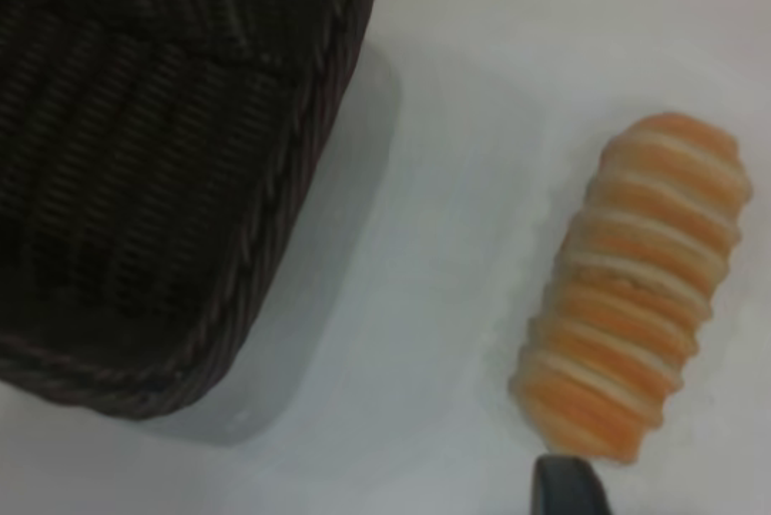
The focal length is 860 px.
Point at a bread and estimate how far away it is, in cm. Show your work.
Position in the image: (650, 241)
Edges: (558, 258), (709, 318)
Span in the image = sqrt((709 - 558)**2 + (318 - 258)**2) = 162 px
Real span ~ 6.2 cm
Distance = focal length * real span / span in the image = 860 * 6.2 / 162 = 32.9 cm
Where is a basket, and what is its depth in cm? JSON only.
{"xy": [137, 103], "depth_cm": 40.4}
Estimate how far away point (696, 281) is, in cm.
33.6
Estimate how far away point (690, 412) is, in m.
0.355
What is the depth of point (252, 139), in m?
0.395
